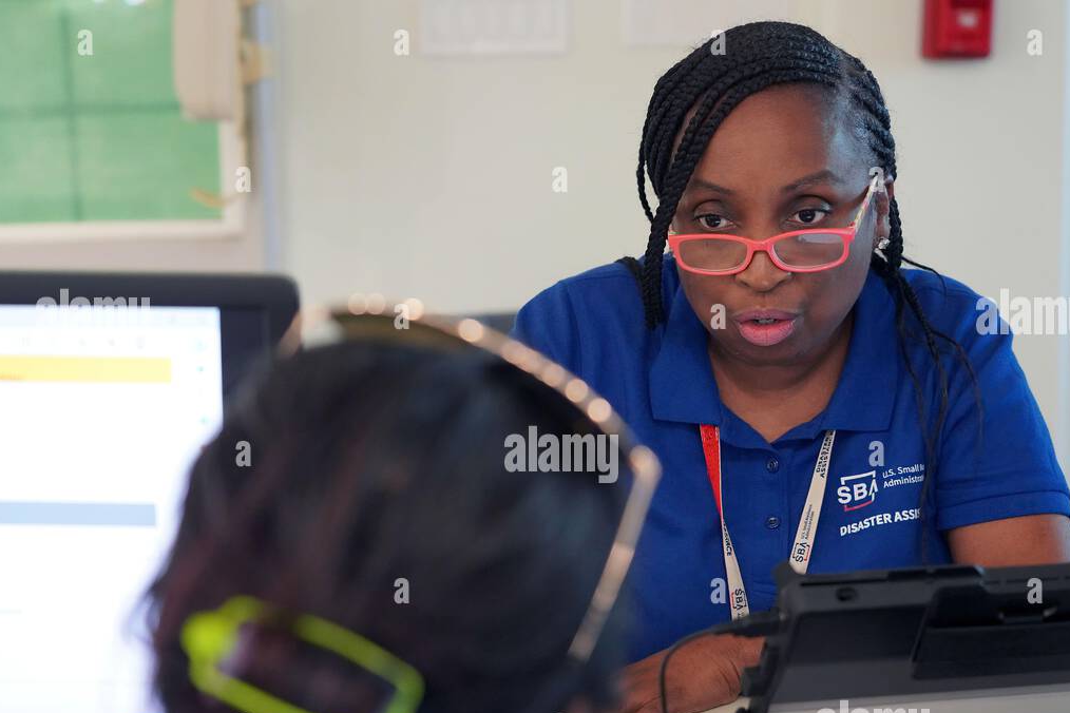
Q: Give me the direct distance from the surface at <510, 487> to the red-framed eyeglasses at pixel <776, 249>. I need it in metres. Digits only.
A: 0.760
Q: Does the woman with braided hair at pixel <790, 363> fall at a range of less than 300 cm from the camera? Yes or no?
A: yes
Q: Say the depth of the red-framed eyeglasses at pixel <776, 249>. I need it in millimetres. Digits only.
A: 1481
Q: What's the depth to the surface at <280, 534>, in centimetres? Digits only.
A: 75.5
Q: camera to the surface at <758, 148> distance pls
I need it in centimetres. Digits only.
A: 148.1
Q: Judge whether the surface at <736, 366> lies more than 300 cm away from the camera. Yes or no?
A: no
